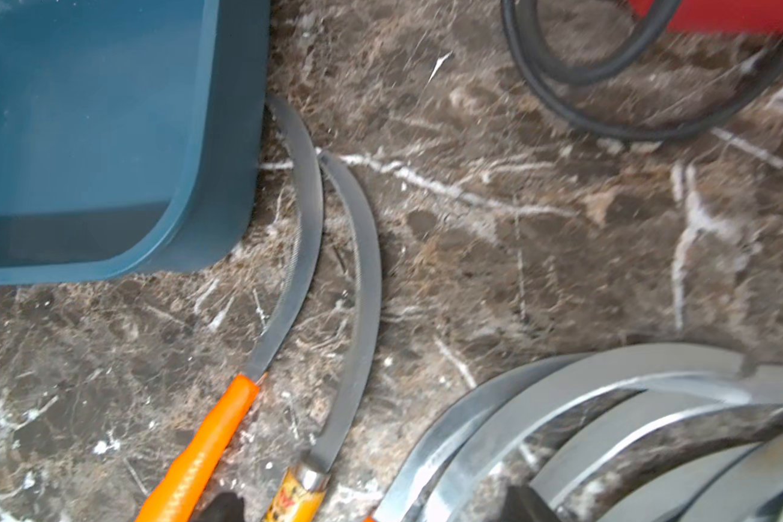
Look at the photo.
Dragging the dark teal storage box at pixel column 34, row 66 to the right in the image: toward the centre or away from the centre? toward the centre
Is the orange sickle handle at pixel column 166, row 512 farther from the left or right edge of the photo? right
